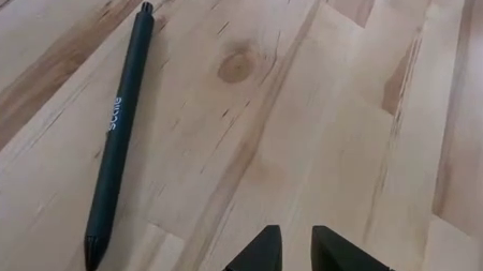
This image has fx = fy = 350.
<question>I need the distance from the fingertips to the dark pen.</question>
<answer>9.2 cm</answer>
